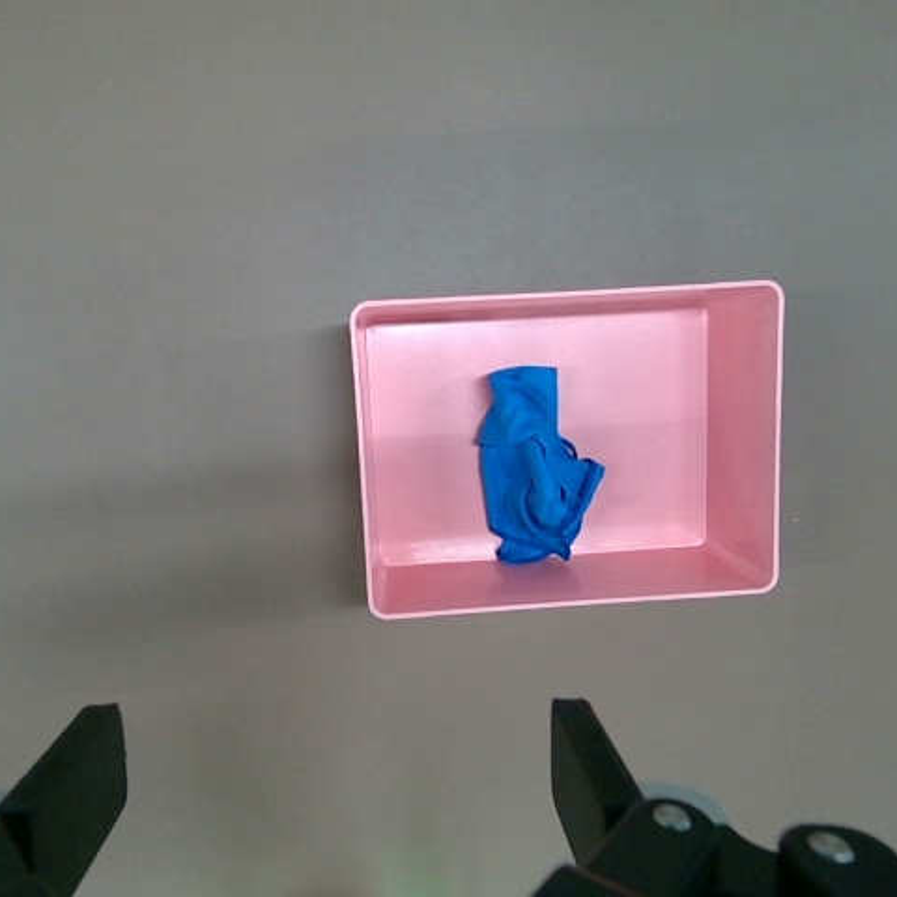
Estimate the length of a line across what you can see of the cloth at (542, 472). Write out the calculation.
True size ≈ 16.1 cm
Edge pixels: (531, 367), (551, 555)
Size in pixels = sqrt((551 - 531)^2 + (555 - 367)^2) = 189 px
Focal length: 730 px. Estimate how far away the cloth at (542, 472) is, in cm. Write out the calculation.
Depth = focal length * true size / size in pixels = 730 * 16.1 / 189 = 62.2 cm
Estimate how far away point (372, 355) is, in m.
0.62
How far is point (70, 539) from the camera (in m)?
0.63
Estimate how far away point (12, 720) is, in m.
0.66
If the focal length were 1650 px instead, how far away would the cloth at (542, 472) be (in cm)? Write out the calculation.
Depth = focal length * true size / size in pixels = 1650 * 16.1 / 189 = 140.6 cm
